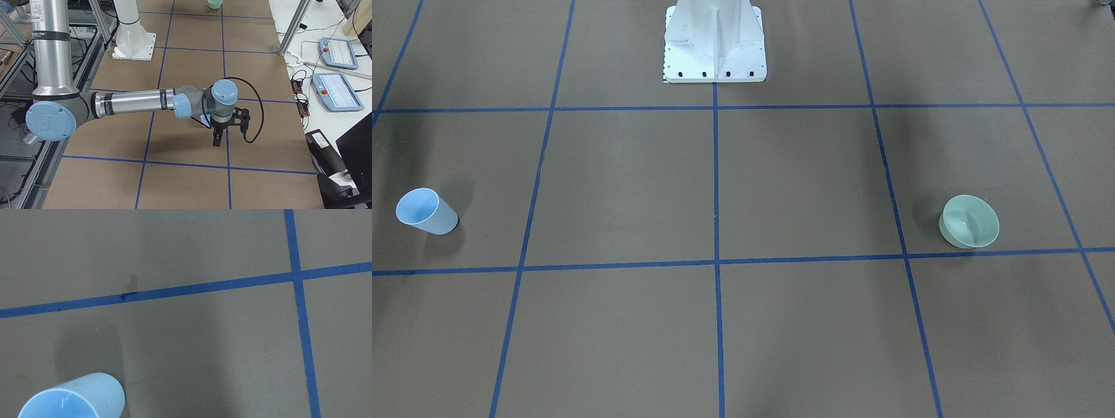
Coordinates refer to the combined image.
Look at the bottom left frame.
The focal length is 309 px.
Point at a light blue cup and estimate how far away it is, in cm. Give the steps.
Pixel: (70, 405)
Opposite edges: (26, 402), (125, 402)
Size in pixels = 125 - 26 = 99 px
Real size ≈ 9.4 cm
Depth = focal length * real size / size in pixels = 309 * 9.4 / 99 = 29.3 cm
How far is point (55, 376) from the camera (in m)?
0.34
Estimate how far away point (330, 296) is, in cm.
32.7
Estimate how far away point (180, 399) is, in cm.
33.4
